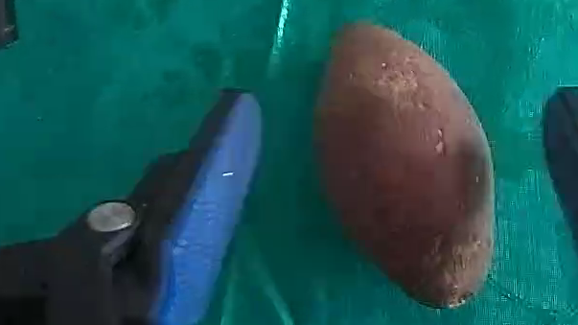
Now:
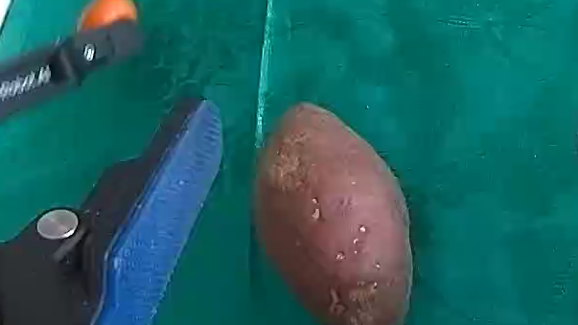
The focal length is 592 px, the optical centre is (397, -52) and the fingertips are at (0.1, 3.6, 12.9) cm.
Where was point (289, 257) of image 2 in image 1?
[370, 196]
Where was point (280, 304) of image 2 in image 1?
[318, 242]
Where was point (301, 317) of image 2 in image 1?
[347, 262]
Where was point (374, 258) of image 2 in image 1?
[469, 215]
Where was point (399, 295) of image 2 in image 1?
[482, 261]
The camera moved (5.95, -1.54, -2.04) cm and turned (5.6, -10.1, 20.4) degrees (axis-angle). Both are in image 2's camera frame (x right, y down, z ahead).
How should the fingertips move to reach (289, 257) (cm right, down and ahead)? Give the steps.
Same point in image 1: (370, 196)
Lens distortion: large, but it has little effect on this depth
With the camera's turn undone = (370, 196) rotated by (-5.6, 10.1, -20.4) degrees = (579, 246)
Shift in x = 579 - 289 = 290 px
Pixels from centre = 579 - 397 = 182 px
Depth = (focal length * move right - pixels from centre * move ahead) / shift = (592 * 5.95 - 182 * (-2.04)) / 290 = (3522.4 - (-371.28)) / 290 = 3893.68 / 290 = 13.4 cm
Right of the camera: about -2.7 cm
Down from the camera: about 7.9 cm
From the fingertips = (right, down, depth) - fingertips = (-2.7, 7.9, 13.4) - (0.1, 3.6, 12.9) = (-2.8, 4.3, 0.5) cm
Between the fingers? no
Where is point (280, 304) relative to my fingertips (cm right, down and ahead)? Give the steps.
Same point in image 1: (318, 242)
Lens distortion: too large to triangulate
Estimated depth: about 15.3 cm
Right of the camera: about -3.5 cm
Down from the camera: about 10.8 cm
From the fingertips = (right, down, depth) - fingertips = (-3.5, 10.8, 15.3) - (0.1, 3.6, 12.9) = (-3.6, 7.2, 2.4) cm
Between the fingers? no
